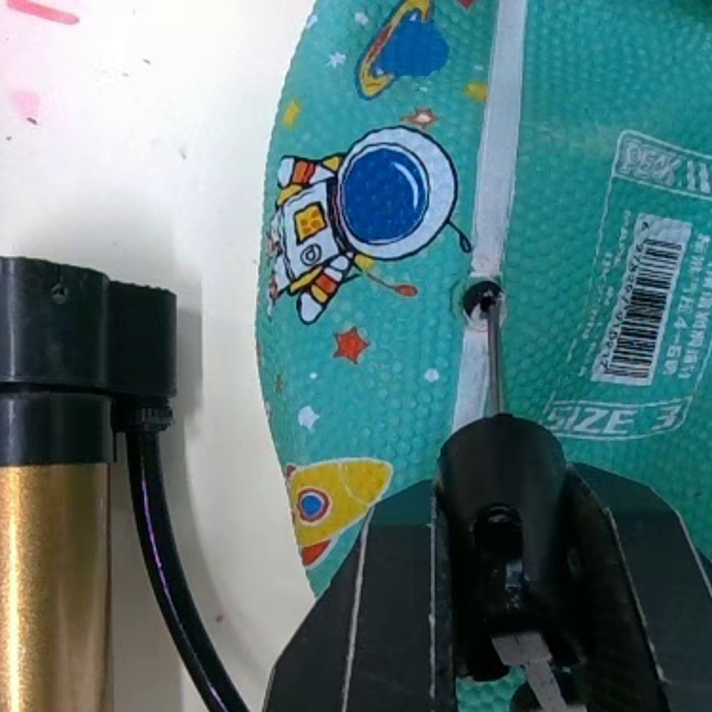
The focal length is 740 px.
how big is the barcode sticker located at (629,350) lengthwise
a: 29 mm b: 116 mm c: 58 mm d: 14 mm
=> a
